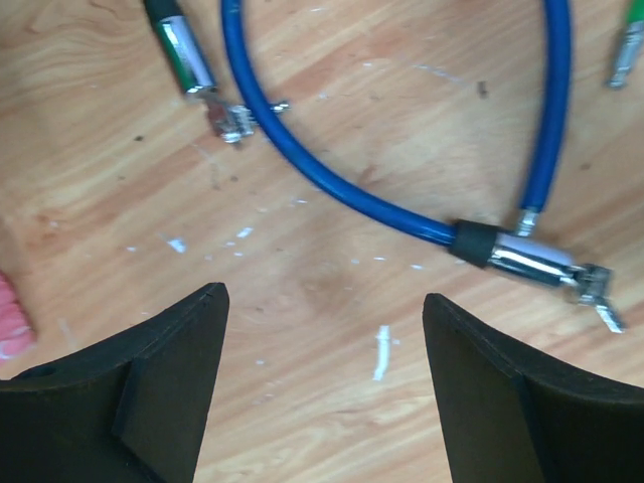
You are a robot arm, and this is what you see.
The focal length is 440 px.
> Give me the depth of the point at (347, 177).
A) 49.3 centimeters B) 24.4 centimeters C) 99.7 centimeters
B)
> Say whether the point at (269, 105) is located less than 14 centimeters from the camera that shot this.
A) No B) Yes
A)
> Which of these is closer to the viewer: the point at (10, 316) or the point at (89, 408)?
A) the point at (10, 316) B) the point at (89, 408)
B)
> Distance between the point at (347, 177) and the point at (356, 29) please
A) 7.9 centimeters B) 23.2 centimeters C) 39.6 centimeters D) 13.6 centimeters
A)
> what depth is the point at (47, 196) at
A) 81.4 centimeters B) 46.2 centimeters C) 26.2 centimeters
C)
> Depth to the point at (356, 29), please.
A) 46.6 centimeters B) 11.8 centimeters C) 23.5 centimeters D) 6.0 centimeters
C)
> distance camera the point at (561, 149)
A) 23.2 centimeters B) 11.3 centimeters
A)
